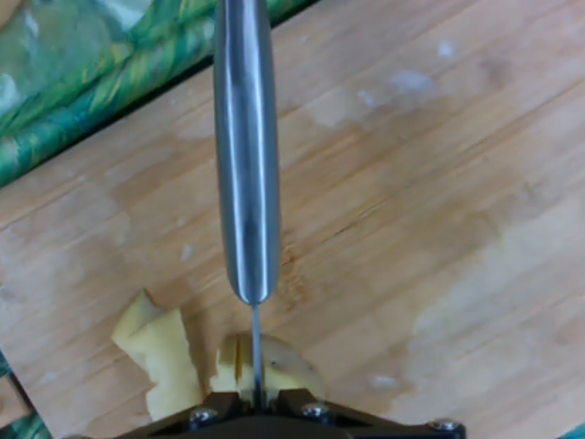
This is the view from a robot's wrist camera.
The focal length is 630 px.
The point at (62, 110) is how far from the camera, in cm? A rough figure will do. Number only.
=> 28
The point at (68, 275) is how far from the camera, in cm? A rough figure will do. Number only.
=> 29
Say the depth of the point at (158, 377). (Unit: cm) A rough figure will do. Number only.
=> 29
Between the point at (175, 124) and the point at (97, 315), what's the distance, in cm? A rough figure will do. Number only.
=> 10
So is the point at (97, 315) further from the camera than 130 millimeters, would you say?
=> Yes.
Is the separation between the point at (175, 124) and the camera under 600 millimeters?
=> Yes.
